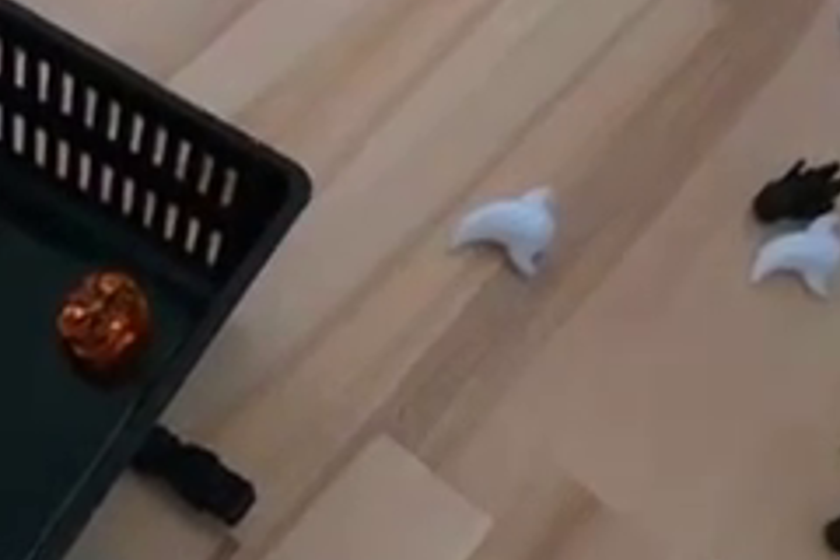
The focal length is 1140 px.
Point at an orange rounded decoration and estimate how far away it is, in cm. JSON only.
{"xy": [103, 309], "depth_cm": 30.6}
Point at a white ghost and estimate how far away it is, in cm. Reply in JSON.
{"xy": [516, 222], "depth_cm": 34.6}
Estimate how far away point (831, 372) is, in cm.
36.5
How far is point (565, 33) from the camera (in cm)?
39.2
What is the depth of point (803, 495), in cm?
34.6
